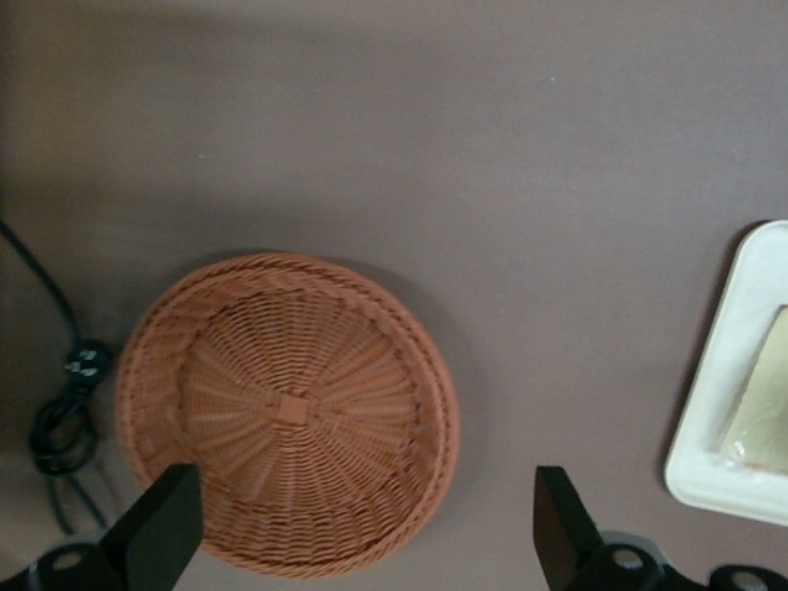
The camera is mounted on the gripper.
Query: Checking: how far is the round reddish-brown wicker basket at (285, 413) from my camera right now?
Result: around 20.2 inches
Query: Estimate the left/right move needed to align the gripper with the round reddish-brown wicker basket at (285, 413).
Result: left: 4.0 inches
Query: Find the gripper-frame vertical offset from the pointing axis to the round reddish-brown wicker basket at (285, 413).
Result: down: 4.6 inches
